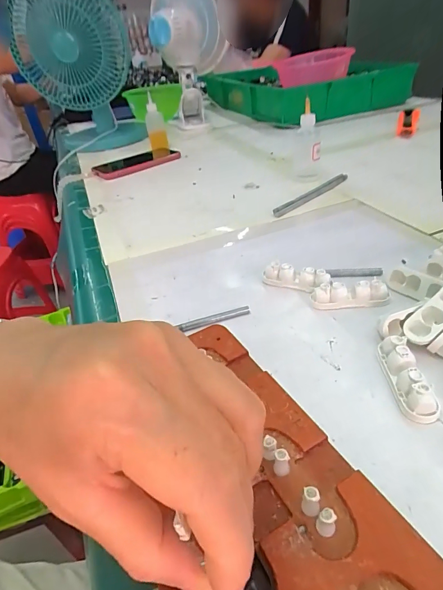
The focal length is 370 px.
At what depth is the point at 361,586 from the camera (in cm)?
13.6

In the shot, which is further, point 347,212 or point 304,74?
point 304,74

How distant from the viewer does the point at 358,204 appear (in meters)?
0.46

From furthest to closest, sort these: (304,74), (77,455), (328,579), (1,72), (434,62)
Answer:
(1,72) → (434,62) → (304,74) → (328,579) → (77,455)

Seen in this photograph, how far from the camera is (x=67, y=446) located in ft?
0.32

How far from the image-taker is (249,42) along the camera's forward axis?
239.6cm

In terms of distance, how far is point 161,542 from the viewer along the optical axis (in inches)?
4.66

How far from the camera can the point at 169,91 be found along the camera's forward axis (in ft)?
3.35

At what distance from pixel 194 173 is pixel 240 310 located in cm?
40.8

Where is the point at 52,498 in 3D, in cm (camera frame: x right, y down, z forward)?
(-5.4, 6.5, 11.8)

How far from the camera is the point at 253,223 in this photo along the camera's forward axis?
17.73 inches

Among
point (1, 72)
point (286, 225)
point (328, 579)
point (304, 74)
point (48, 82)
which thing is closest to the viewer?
point (328, 579)

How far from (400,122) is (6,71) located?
1586mm

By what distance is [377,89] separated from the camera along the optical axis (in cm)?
85.6

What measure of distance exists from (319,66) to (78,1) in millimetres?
550

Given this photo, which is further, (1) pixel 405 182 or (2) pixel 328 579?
(1) pixel 405 182

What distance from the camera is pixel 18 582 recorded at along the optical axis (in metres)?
0.30

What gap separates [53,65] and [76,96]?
70 mm

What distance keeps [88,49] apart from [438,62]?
4.281 ft

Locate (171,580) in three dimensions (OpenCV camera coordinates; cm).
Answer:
(-1.6, 9.2, 11.8)

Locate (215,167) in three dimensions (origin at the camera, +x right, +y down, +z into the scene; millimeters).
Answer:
(-11, -227, 649)

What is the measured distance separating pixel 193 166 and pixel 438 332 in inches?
21.14

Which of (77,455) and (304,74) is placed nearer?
(77,455)
